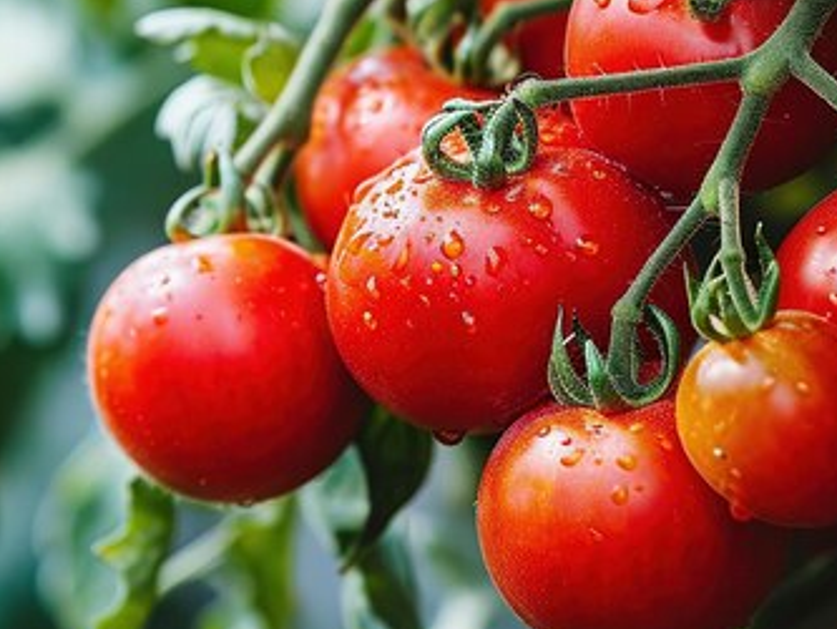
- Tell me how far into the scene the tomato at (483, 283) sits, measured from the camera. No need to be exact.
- 44 cm.
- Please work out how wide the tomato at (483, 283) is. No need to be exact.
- 6 cm.
